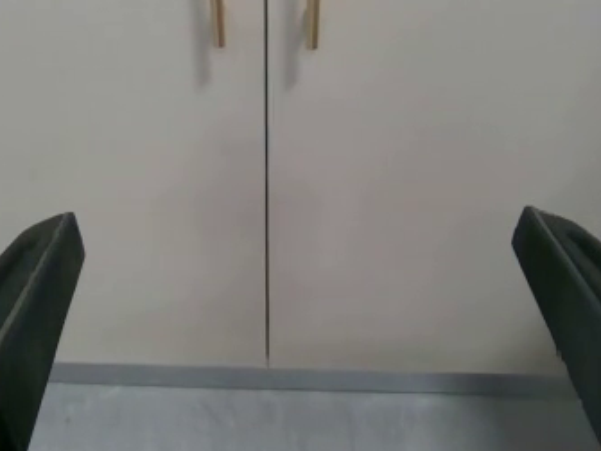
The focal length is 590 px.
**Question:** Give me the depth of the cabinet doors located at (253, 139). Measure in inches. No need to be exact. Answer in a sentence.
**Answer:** The image puts the cabinet doors located at (253, 139) at a depth of 23 inches.

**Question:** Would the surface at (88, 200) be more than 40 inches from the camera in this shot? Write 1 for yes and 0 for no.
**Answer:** 0

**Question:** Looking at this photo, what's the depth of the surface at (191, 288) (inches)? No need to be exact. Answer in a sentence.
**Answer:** The distance from the camera to the surface at (191, 288) is 28 inches.

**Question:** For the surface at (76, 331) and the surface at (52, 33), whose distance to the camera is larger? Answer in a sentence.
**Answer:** Of the surface at (76, 331) and the surface at (52, 33), the one sitting further away is the surface at (76, 331).

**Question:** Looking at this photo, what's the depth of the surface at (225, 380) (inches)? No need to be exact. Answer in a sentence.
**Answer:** The image puts the surface at (225, 380) at a depth of 34 inches.

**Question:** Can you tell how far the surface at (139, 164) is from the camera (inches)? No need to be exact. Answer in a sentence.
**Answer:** The camera's distance to the surface at (139, 164) comes out to 24 inches.

